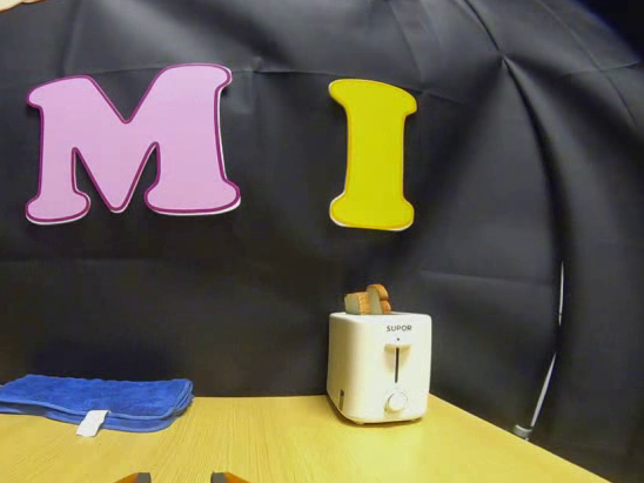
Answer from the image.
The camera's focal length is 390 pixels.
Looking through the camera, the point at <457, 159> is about 693 mm away.
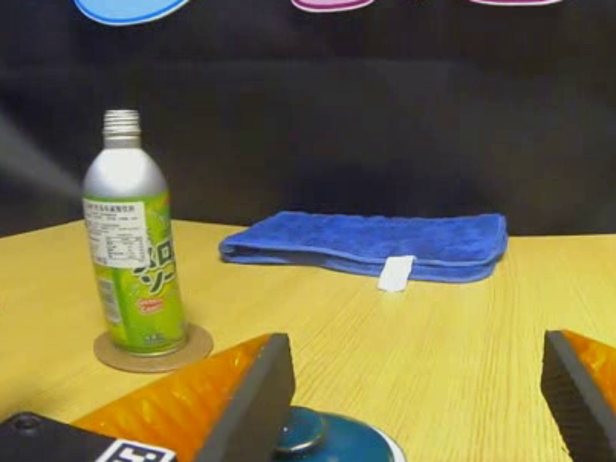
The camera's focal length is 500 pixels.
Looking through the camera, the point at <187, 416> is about 110 mm away.
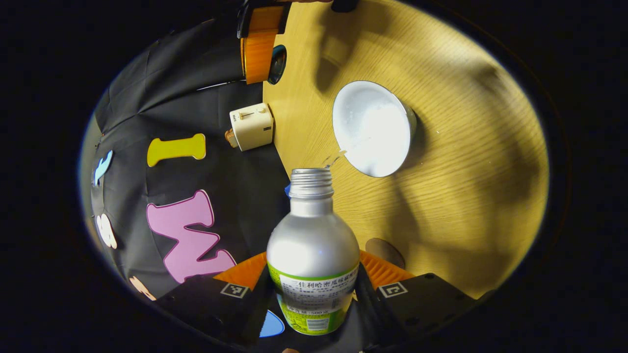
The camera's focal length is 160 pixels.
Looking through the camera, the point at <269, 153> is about 534 mm away.
